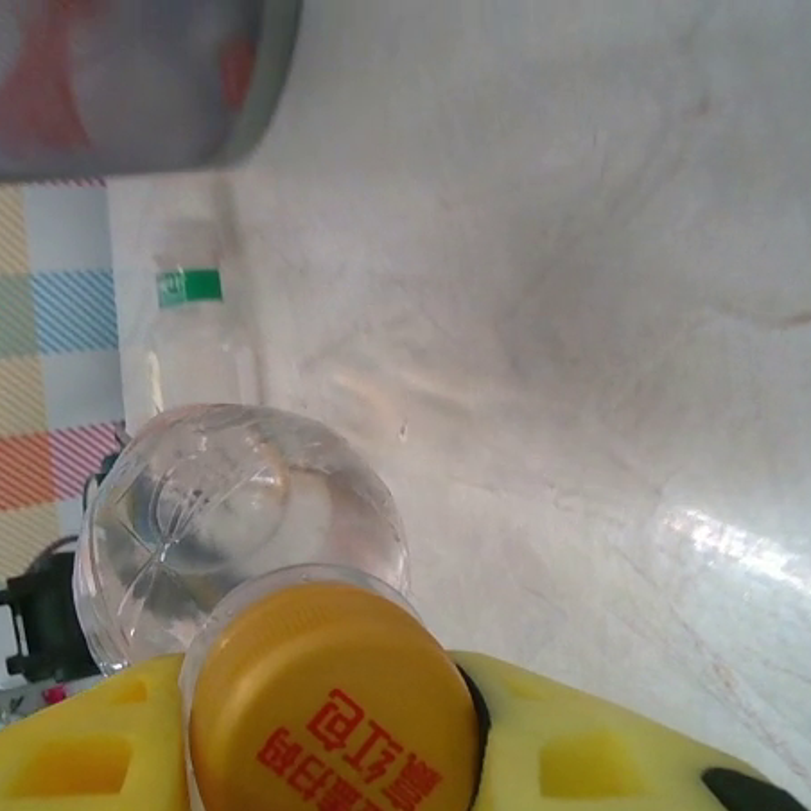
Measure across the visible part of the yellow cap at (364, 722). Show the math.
Physical size ~ 2.9 cm
Opposite edges: (191, 722), (476, 722)
Apparent size = 476 - 191 = 285 px
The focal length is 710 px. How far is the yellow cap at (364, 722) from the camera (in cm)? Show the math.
Distance from the camera = focal length * physical size / apparent size = 710 * 2.9 / 285 = 7.2 cm
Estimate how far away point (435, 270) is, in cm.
25.9
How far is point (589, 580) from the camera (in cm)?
21.5
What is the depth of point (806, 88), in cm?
14.4
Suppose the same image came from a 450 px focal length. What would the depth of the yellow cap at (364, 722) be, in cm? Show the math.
Distance from the camera = focal length * physical size / apparent size = 450 * 2.9 / 285 = 4.6 cm
